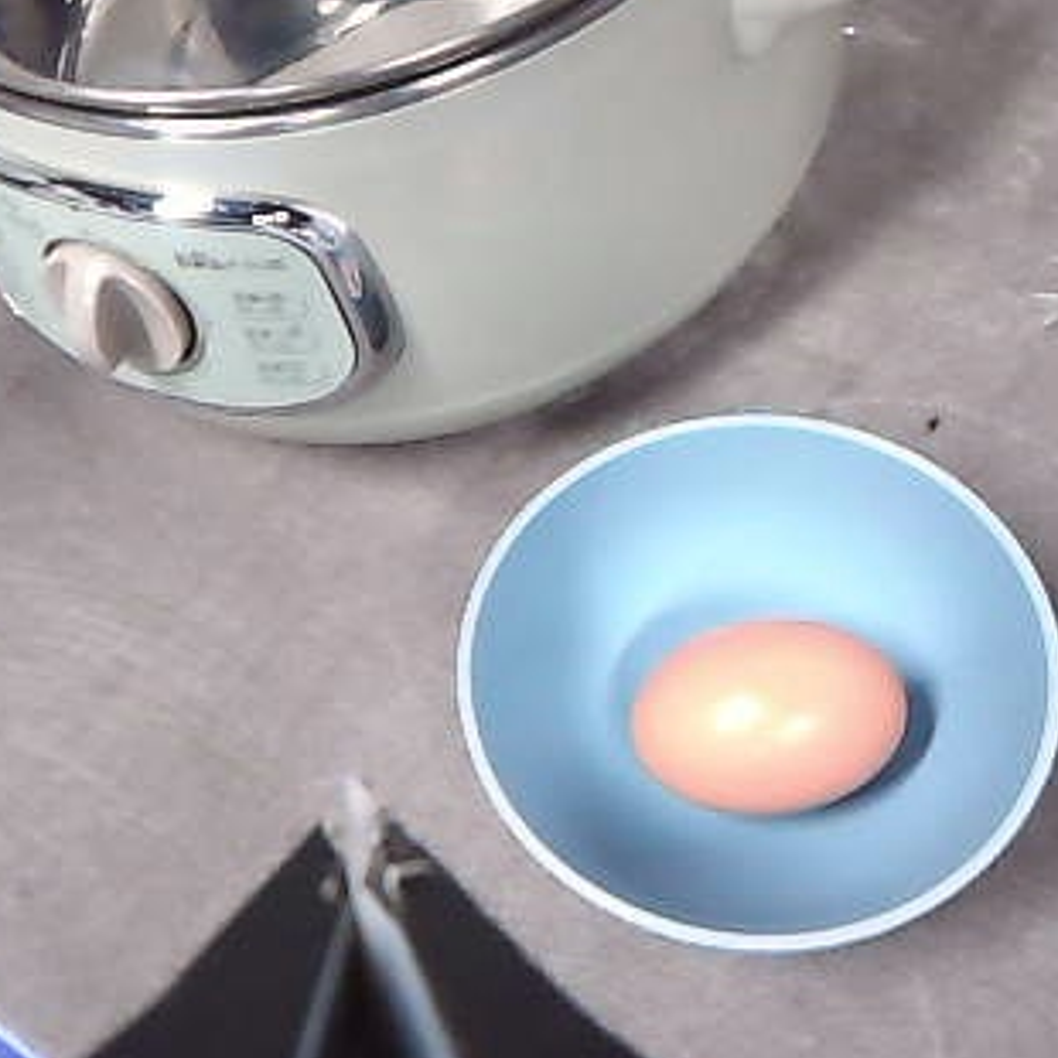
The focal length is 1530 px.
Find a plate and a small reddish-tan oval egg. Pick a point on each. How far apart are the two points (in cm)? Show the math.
Plate: at (558, 735), depth ≈ 35.3 cm
Small reddish-tan oval egg: at (769, 715), depth ≈ 33.2 cm
Difference in the image plane ≈ 4.3 cm
Depth difference = 35.3 − 33.2 = 2.1 cm
Straight-line distance = √(difference in the image plane² + depth difference²) = √(4.3² + 2.1²) = 4.8 cm
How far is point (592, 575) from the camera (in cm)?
36.2
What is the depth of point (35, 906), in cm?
38.8
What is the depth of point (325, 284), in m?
0.338
